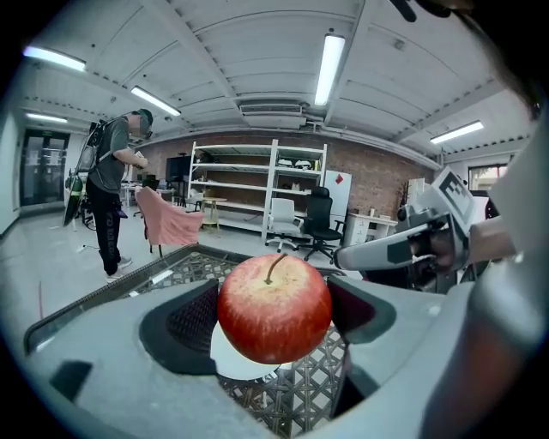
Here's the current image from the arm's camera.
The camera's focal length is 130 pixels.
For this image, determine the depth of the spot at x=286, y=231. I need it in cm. Around 219.8 cm.
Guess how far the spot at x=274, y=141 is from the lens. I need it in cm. Around 241.2 cm.
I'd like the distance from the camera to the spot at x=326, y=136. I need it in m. Around 2.874 m.
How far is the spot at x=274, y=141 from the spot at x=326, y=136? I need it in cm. Around 147.5 cm.
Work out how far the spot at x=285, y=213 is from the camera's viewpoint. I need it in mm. Around 2527 mm.
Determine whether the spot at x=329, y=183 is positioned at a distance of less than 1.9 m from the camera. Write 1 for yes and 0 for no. 0
